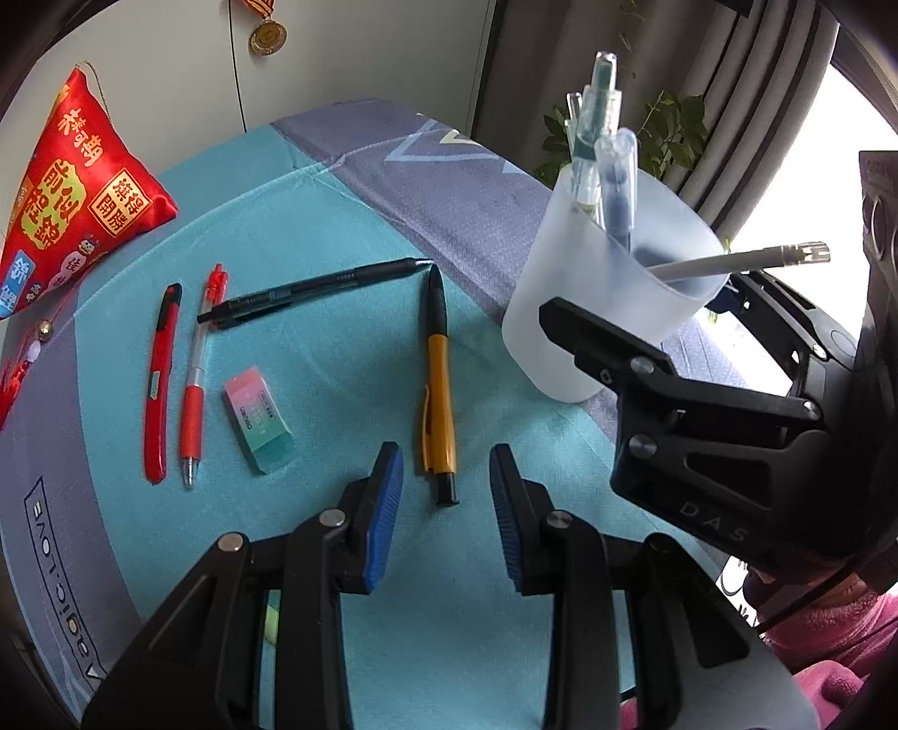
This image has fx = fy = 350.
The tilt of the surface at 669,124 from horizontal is 80°.
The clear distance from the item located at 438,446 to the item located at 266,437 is 5 cm.
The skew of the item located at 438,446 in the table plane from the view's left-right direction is 87°.
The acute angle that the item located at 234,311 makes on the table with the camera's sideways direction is 24°.
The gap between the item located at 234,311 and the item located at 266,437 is 3 cm.
